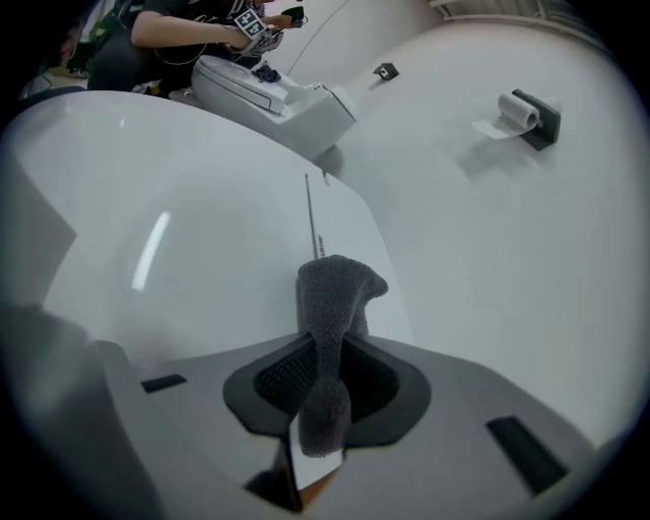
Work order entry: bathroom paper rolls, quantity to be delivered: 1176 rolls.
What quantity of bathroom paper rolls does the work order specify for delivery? 1176 rolls
What's the distance to the cloth at 330,304 from the camera position (metres)? 0.104
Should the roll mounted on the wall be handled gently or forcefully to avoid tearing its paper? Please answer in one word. Gently
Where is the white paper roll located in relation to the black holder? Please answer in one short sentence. The white paper roll is on the black holder.
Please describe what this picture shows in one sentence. A gripper holds a dark grey cloth over a glossy white surface in a white room, with a paper roll on a holder and a partly visible person in the background.
